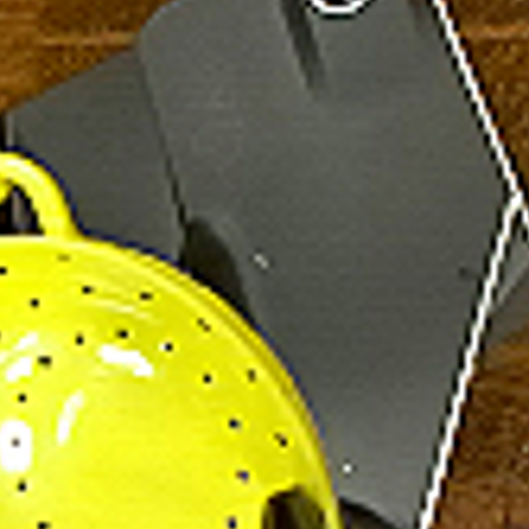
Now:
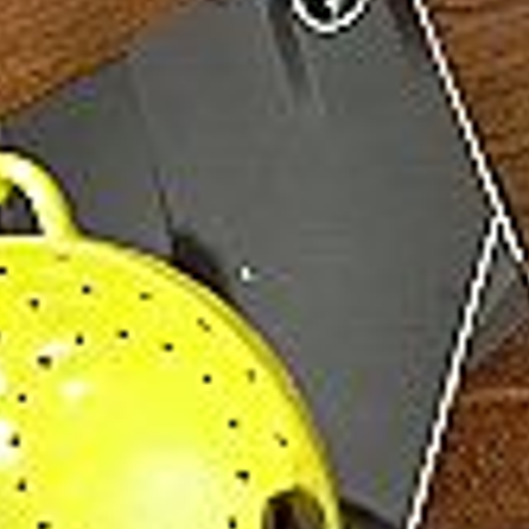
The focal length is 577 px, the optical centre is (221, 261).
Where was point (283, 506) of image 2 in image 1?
on the gripper
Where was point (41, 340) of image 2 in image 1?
moved
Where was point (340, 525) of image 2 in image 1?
on the gripper
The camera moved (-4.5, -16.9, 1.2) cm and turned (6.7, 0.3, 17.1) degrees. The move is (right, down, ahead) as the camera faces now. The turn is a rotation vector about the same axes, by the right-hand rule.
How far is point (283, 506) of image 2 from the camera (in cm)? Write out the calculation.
Match in image 1: it moves with the camera, so can't triangulate
Estimated depth ≈ 10.9 cm
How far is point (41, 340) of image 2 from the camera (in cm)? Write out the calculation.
Match in image 1: it moved, so can't triangulate
Estimated depth ≈ 15.4 cm
